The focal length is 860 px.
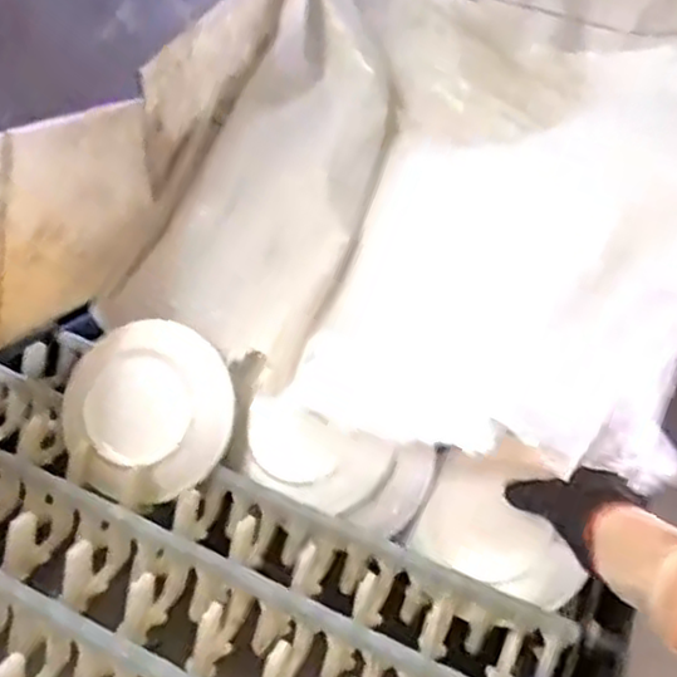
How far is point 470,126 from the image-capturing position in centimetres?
101.0

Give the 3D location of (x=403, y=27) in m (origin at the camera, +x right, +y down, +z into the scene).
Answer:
(0.082, -0.391, 1.072)

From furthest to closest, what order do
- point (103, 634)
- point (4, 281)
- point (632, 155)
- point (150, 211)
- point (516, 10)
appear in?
1. point (516, 10)
2. point (150, 211)
3. point (4, 281)
4. point (632, 155)
5. point (103, 634)

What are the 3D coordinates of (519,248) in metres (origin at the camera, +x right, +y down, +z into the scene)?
(0.142, -0.071, 0.678)

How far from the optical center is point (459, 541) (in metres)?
0.69

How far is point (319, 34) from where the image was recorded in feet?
3.31

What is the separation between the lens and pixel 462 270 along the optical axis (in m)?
0.73

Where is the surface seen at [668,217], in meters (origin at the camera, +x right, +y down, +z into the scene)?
(0.246, -0.090, 0.645)

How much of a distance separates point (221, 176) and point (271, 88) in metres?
0.12

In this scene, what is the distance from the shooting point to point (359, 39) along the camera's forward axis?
102.5cm

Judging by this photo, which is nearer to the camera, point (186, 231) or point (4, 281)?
point (4, 281)

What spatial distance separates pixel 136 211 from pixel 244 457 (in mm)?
316

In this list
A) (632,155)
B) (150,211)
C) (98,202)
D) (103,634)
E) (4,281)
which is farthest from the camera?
(150,211)

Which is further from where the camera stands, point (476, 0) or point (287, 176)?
point (476, 0)

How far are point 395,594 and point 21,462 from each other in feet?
1.01

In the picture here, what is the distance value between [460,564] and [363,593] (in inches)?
3.52

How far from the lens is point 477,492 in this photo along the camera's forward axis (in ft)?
2.28

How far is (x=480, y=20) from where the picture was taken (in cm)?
105.7

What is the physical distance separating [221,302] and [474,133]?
383 millimetres

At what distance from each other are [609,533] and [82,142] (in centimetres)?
54.8

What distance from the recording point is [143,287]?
0.87 m

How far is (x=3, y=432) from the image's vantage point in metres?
0.77
